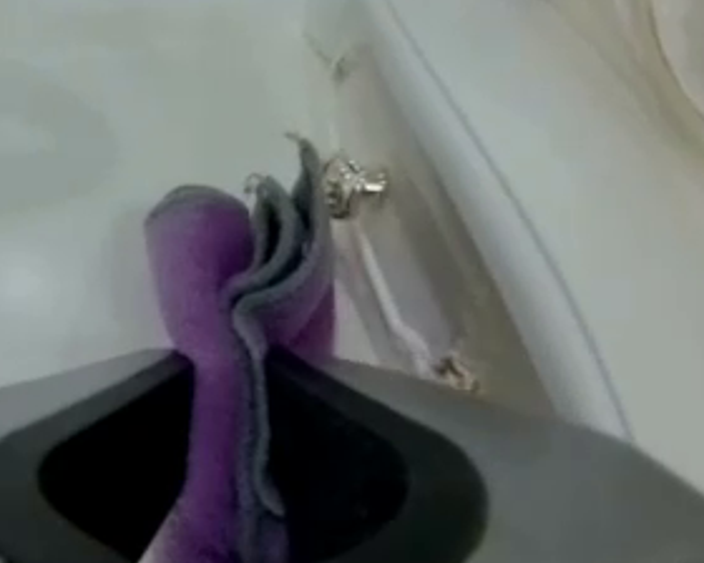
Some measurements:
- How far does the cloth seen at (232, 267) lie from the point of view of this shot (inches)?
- Approximately 4.3 inches
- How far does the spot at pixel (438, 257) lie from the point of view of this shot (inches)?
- Approximately 4.5 inches
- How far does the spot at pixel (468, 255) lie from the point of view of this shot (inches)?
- Approximately 4.2 inches
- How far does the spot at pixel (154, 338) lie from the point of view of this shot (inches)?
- Approximately 4.8 inches
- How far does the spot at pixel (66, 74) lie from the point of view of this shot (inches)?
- Approximately 5.2 inches
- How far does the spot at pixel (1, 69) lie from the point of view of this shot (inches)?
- Approximately 4.6 inches
